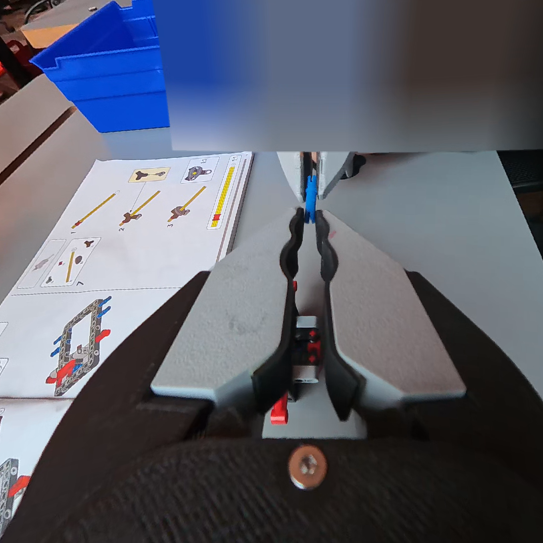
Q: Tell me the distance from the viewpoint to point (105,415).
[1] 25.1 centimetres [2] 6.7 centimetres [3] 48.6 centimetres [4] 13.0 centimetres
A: [2] 6.7 centimetres
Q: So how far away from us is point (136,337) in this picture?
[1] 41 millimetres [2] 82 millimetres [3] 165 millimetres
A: [2] 82 millimetres
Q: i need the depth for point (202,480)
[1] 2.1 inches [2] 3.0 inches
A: [1] 2.1 inches
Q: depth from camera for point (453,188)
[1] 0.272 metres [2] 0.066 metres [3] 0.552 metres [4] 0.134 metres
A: [1] 0.272 metres
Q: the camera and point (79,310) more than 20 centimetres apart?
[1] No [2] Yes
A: [2] Yes
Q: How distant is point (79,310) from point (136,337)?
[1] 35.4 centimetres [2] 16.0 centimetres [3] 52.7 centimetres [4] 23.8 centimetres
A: [4] 23.8 centimetres
